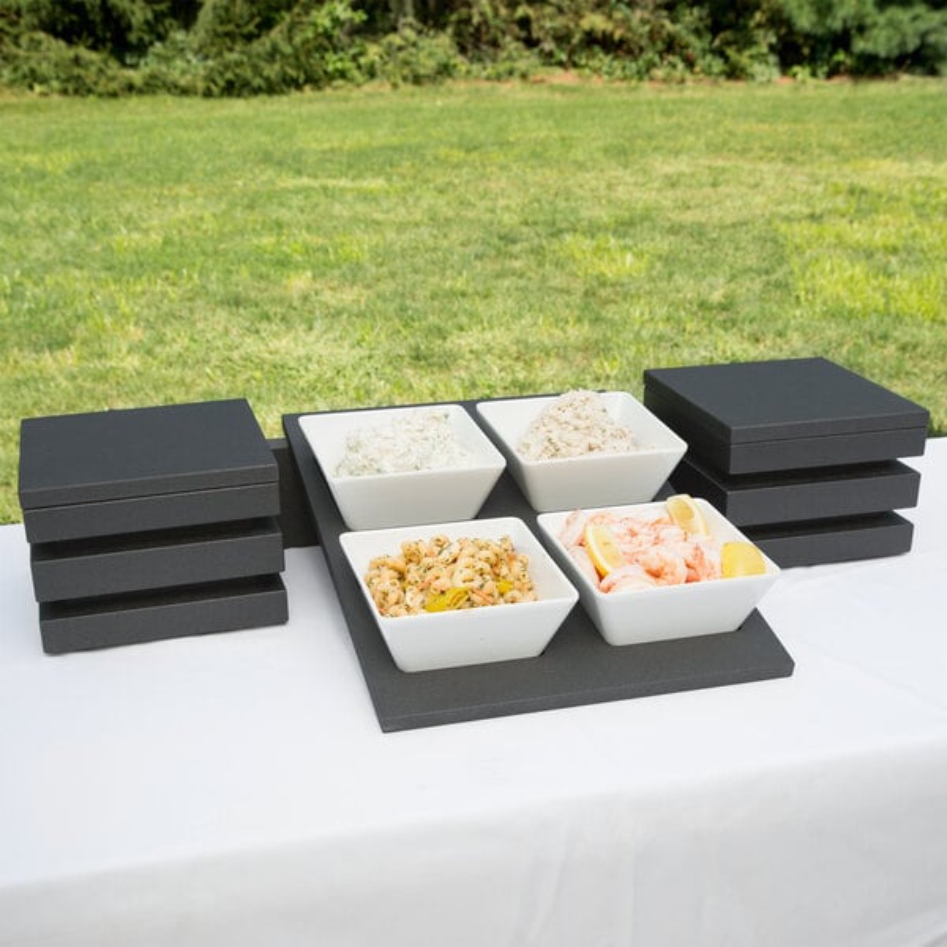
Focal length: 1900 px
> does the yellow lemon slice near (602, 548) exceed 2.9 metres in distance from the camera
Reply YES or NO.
NO
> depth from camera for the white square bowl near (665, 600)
1.78 metres
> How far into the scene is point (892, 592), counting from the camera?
1.99 metres
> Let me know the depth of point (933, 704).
1.76 metres
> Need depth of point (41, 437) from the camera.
1.96 metres
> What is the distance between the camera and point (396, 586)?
1.81 metres
